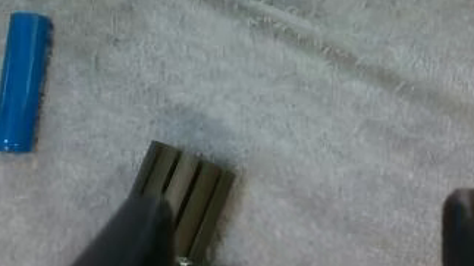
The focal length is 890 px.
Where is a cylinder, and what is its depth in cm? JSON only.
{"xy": [30, 30], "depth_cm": 41.8}
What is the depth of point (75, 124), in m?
0.417
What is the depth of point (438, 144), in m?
0.397
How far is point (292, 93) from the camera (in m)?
0.410
